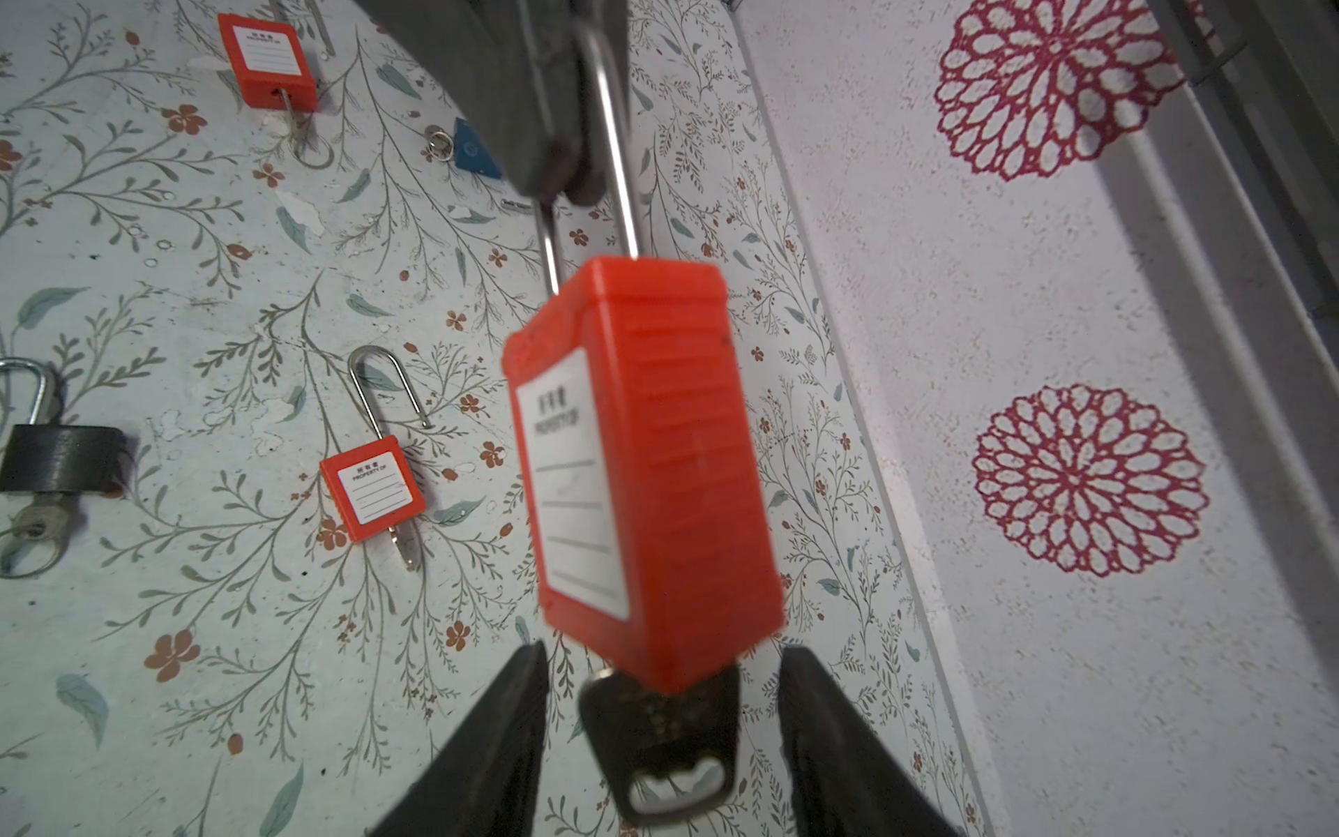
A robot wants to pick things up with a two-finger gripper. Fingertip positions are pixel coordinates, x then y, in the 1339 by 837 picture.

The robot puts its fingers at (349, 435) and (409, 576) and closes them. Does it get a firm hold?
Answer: Yes

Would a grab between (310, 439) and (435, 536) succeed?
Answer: Yes

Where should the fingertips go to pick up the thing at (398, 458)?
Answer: [[322, 541], [436, 489]]

